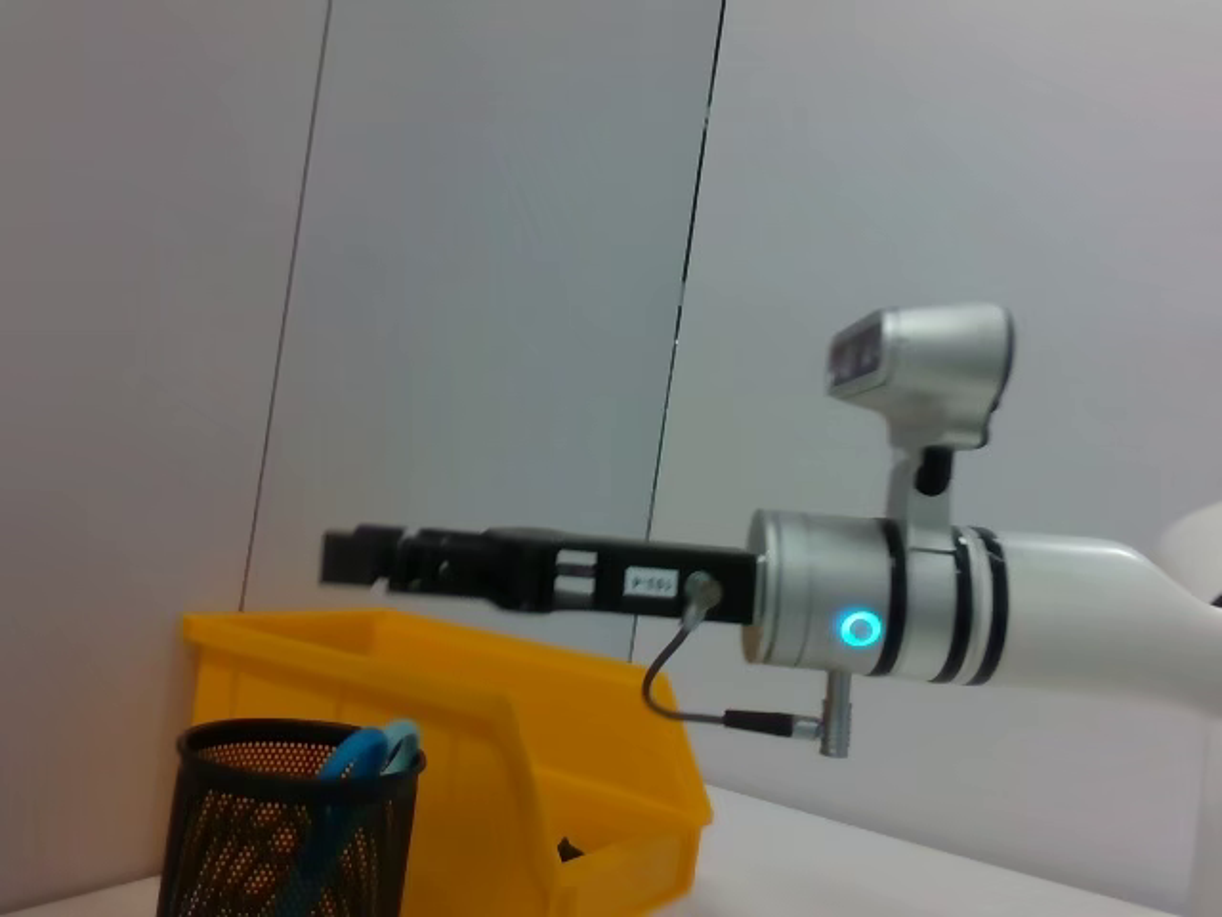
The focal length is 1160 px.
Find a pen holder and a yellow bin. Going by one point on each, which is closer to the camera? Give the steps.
Pen holder: pixel (270, 839), depth: about 36.0 cm
Yellow bin: pixel (545, 746), depth: about 58.9 cm
Depths: 36.0 < 58.9
Closer to the camera: pen holder
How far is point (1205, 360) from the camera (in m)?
0.759
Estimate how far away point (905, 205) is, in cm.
85.5
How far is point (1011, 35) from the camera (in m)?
0.833
